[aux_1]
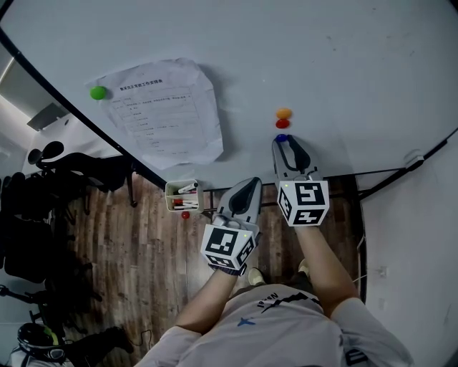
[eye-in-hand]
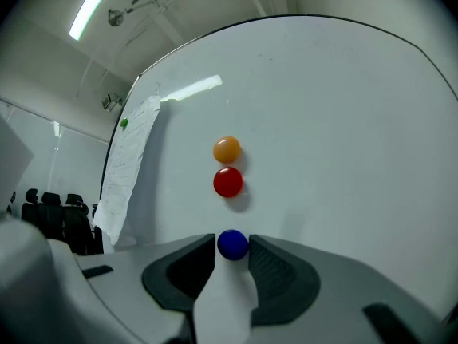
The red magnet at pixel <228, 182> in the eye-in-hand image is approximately 2.8cm in width.
